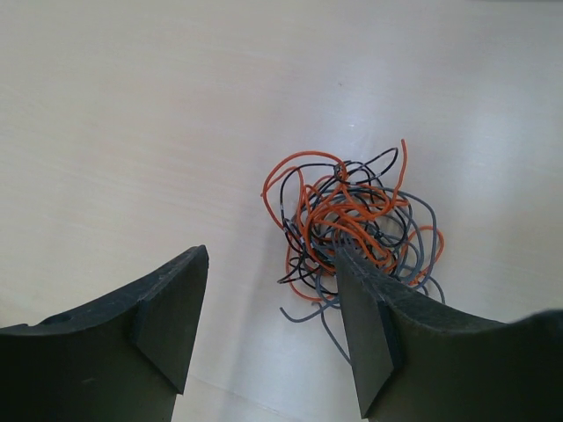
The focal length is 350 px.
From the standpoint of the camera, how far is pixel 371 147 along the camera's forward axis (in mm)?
239

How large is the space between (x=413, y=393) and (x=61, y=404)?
0.07 metres

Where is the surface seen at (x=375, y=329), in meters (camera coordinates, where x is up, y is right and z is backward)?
(-0.030, 0.024, -0.092)

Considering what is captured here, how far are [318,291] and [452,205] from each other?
10.5 cm

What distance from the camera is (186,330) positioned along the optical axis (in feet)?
0.41

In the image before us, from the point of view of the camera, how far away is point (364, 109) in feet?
0.80

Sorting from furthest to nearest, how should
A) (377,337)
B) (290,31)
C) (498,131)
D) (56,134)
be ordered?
(56,134), (290,31), (498,131), (377,337)

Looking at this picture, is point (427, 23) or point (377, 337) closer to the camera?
point (377, 337)

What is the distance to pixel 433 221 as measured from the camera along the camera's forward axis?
226 mm

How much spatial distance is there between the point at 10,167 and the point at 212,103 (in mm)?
177

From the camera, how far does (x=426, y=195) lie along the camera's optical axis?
0.753ft

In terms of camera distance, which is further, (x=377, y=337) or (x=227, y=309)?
(x=227, y=309)

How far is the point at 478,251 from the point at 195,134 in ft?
0.70

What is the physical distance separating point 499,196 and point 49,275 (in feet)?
1.08

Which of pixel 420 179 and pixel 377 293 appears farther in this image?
pixel 420 179

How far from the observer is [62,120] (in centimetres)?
27.8

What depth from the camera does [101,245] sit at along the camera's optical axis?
261 mm

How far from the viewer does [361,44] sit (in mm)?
248

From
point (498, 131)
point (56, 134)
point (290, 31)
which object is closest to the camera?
point (498, 131)

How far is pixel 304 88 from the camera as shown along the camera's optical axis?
25.0 cm

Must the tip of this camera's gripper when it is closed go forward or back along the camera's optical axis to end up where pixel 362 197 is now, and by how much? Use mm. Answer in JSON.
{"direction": "forward", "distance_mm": 74}

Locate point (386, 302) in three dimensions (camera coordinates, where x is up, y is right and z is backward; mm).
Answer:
(-22, 26, -86)

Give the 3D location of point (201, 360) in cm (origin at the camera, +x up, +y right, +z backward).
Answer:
(-10.2, -5.8, -24.0)

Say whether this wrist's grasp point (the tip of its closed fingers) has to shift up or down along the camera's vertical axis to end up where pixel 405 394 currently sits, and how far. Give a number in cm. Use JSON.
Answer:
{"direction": "down", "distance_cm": 2.1}

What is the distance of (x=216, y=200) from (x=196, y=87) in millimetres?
90

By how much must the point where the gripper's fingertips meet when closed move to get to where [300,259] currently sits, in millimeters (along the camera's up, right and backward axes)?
(-14, 17, -85)

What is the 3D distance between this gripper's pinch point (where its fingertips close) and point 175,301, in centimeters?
5.0
